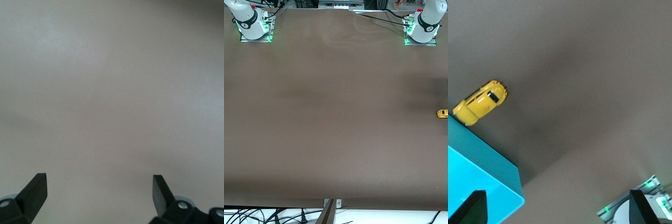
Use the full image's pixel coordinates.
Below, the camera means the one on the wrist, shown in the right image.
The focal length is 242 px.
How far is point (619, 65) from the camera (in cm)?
51.4
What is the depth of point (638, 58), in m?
0.518
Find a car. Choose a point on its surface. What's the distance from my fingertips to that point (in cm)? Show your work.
Where the fingertips would meet: pixel (558, 194), depth ≈ 16.4 cm
Car: pixel (480, 103), depth ≈ 43.9 cm
Forward = object depth - fingertip depth = 43.9 - 16.4 = 27.5 cm
Right of the fingertips ≈ -16.1 cm
Down from the fingertips ≈ -6.2 cm
Distance = sqrt(forward^2 + right^2 + down^2) = sqrt(27.5^2 + (-16.1)^2 + (-6.2)^2) = 32.5 cm
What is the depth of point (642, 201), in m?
0.131
